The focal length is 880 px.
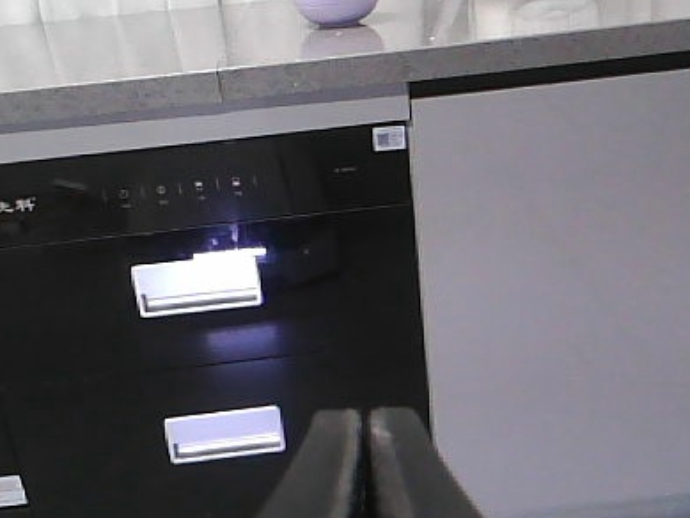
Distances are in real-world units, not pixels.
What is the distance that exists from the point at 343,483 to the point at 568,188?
1081 mm

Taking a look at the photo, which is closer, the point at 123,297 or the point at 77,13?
the point at 123,297

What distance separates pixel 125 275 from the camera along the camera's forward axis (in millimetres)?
1190

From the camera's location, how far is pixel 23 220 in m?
1.16

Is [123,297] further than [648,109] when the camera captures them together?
Yes

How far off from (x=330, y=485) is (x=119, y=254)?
1125 millimetres

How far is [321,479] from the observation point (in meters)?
0.10

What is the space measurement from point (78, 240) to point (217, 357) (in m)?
0.25

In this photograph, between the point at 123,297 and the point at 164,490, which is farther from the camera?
the point at 164,490

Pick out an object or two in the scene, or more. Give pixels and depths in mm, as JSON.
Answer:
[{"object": "grey cabinet door", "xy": [589, 284], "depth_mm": 1189}, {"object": "bowl", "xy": [336, 0], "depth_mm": 1206}]

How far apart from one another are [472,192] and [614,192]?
0.18 metres

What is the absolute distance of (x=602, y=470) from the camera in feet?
4.34

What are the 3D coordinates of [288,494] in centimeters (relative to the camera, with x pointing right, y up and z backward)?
(-0.6, -2.4, -9.3)

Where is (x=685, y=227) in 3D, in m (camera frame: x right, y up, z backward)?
(0.446, 0.041, -1.156)

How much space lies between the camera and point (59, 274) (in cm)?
118.9

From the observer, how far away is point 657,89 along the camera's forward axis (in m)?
1.08

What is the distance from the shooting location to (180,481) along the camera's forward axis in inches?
52.55

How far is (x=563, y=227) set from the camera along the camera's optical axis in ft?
3.78
